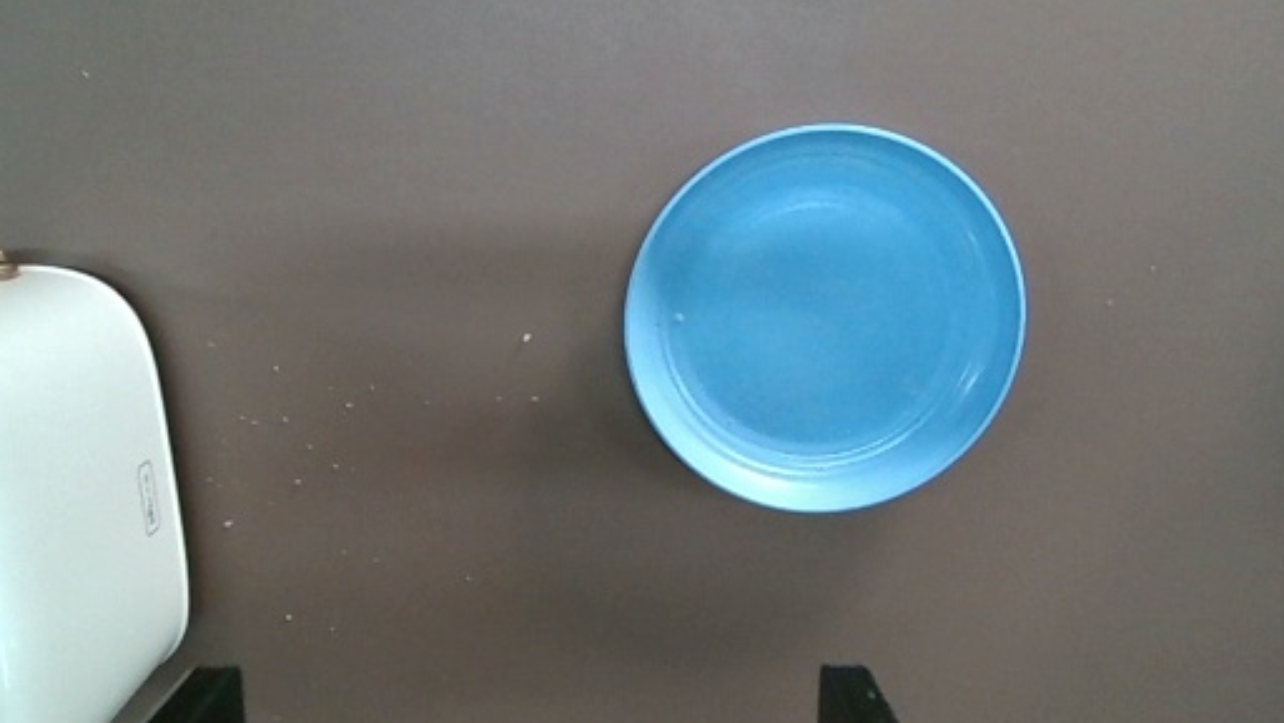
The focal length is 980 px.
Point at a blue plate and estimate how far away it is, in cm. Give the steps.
Location: (826, 312)
Edge pixels: (625, 318), (1024, 318)
Apparent size = 1024 - 625 = 399 px
Physical size ≈ 19.8 cm
Depth = focal length * physical size / apparent size = 980 * 19.8 / 399 = 48.6 cm
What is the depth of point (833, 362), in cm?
50.7
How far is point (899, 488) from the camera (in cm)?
50.3
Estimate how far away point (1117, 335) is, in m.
0.51
